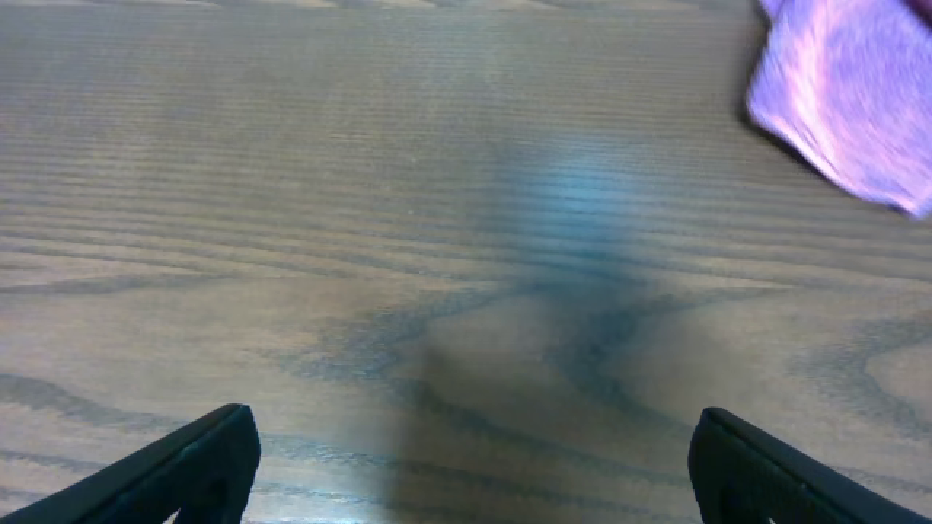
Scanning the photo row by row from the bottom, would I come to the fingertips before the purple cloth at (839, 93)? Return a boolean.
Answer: True.
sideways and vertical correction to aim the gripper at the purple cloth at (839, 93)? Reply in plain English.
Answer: 194 millimetres right and 44 millimetres up to line up with the purple cloth at (839, 93).
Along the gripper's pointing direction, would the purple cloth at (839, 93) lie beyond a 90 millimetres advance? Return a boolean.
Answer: True
